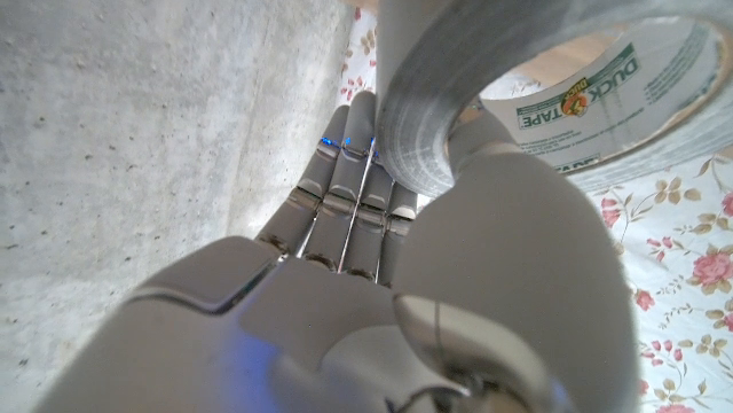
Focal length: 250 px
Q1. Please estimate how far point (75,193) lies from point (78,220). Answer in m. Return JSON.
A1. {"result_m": 0.045}

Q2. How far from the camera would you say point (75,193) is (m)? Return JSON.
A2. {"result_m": 0.372}

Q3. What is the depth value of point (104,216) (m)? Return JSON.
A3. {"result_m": 0.419}

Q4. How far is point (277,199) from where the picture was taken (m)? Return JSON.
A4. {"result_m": 0.844}

